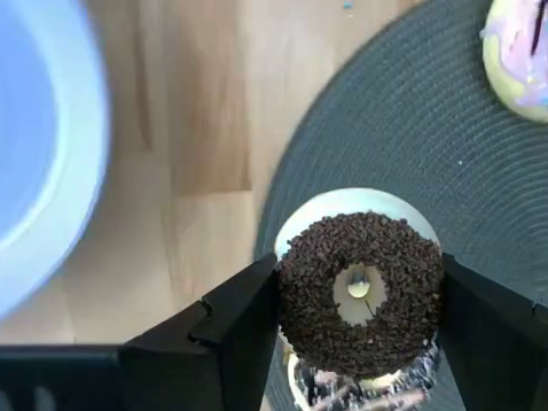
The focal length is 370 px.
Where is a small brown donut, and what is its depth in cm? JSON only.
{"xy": [362, 350], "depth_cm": 8.9}
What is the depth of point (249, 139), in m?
0.19
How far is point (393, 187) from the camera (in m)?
0.20
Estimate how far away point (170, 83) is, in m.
0.17
